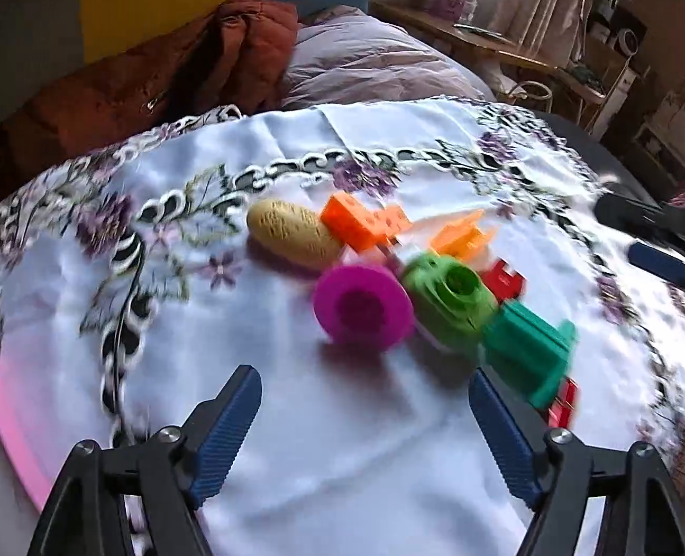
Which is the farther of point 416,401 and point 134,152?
point 134,152

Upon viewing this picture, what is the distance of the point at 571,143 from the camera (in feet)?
1.426

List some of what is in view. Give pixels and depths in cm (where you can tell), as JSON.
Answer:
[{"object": "magenta plastic ring", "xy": [363, 306]}, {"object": "white embroidered tablecloth", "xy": [371, 464], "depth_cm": 15.2}]

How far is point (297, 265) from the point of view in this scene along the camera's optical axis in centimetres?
21.7

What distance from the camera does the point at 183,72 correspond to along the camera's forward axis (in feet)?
1.346

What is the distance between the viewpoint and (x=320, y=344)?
18.9 cm

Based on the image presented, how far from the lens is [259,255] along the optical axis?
0.711 ft

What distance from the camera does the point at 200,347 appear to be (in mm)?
175

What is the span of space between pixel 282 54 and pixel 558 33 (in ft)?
4.752

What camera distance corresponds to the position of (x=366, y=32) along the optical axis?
0.488m

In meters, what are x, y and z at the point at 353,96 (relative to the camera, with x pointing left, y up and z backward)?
(-0.012, 0.279, -0.444)

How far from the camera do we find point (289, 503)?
0.134 m

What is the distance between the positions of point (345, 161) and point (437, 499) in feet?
0.907

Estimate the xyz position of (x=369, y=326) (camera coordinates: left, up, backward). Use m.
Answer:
(-0.015, -0.027, -0.180)

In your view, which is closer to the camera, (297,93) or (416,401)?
(416,401)

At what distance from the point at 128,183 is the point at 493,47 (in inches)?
37.65

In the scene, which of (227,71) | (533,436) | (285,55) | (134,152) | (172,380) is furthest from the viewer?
(285,55)
